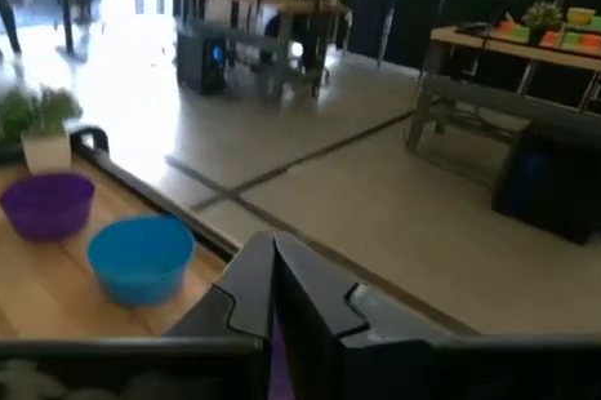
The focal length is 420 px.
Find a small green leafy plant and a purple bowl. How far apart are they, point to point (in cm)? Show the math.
Small green leafy plant: at (32, 112), depth ≈ 59.4 cm
Purple bowl: at (47, 199), depth ≈ 58.8 cm
Difference across the image ≈ 12.5 cm
Depth difference = 59.4 − 58.8 = 0.6 cm
Distance = √(difference across the image² + depth difference²) = √(12.5² + 0.6²) = 12.5 cm
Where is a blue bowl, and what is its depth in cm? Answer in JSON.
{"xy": [138, 250], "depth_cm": 51.0}
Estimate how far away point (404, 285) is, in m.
1.803
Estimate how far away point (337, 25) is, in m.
4.143
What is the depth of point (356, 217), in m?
2.237
